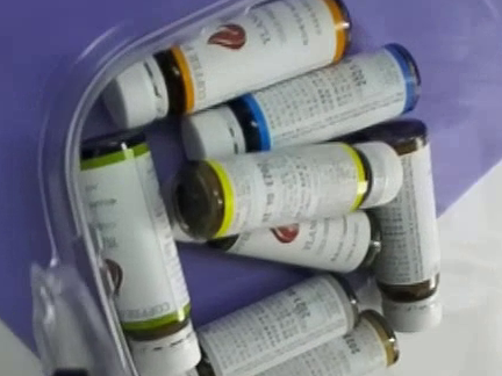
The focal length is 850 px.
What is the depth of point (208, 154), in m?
0.268
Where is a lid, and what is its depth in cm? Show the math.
Location: (210, 129)
Endpoints: (183, 139), (241, 128)
Span in pixels = √((241 − 183)² + (139 − 128)²) = 59 px
Real span ≈ 1.9 cm
Depth = focal length × real span / span in pixels = 850 × 1.9 / 59 = 27.4 cm
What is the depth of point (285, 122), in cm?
27.2
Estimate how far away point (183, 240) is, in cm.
29.8
